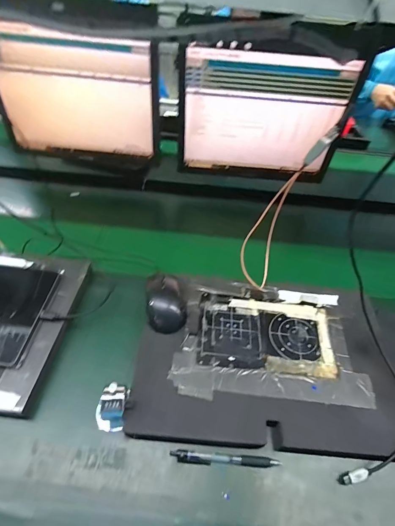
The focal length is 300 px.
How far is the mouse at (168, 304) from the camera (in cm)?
49.4
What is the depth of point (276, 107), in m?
0.634
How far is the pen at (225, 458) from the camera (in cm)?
38.4
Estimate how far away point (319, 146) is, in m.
0.387
